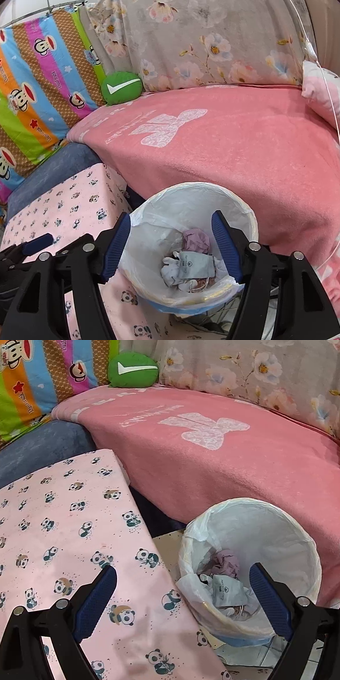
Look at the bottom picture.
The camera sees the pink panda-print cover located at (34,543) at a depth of 259 mm.
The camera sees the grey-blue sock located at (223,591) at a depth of 347 mm.
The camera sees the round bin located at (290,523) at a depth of 290 mm.
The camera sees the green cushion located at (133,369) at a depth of 891 mm.
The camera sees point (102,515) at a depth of 309 mm.
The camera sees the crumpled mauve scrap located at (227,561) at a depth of 376 mm.
